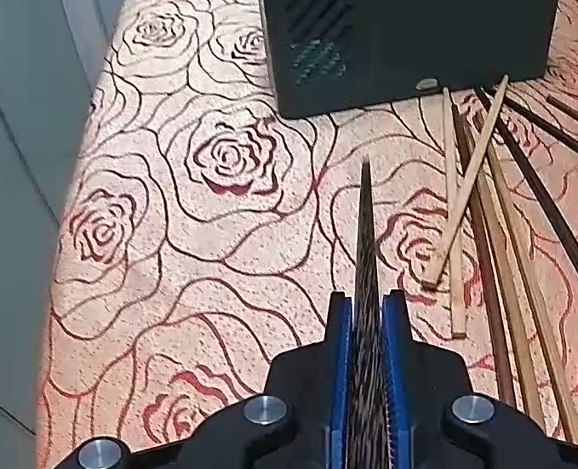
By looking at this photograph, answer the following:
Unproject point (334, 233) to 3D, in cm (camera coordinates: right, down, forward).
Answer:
(2.4, 0.0, 28.1)

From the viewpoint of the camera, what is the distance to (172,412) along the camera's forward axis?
0.729ft

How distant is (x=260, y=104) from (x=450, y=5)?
5.90 inches

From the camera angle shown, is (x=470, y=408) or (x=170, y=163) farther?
(x=170, y=163)

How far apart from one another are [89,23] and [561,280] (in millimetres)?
1231

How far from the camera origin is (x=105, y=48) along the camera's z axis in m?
1.206

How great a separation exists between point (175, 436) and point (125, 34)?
1.340 feet

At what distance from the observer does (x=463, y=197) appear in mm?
272

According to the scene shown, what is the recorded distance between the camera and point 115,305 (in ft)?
0.870

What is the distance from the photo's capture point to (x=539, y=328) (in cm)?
22.1

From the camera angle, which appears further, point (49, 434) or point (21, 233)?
point (21, 233)

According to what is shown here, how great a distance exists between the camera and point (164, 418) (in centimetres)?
22.1

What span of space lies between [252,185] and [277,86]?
7.2 centimetres

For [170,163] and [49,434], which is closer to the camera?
[49,434]

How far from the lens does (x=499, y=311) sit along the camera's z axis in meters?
0.230

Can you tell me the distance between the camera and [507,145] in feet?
1.013

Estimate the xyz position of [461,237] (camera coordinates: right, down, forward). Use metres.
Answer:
(0.091, 0.003, 0.267)

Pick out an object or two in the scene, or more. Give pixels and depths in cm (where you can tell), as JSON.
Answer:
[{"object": "rose-patterned cloth", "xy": [208, 213], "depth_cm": 30.3}, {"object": "dark chopstick", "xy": [365, 264]}, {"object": "dark utensil holder", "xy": [412, 17], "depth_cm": 30.6}]
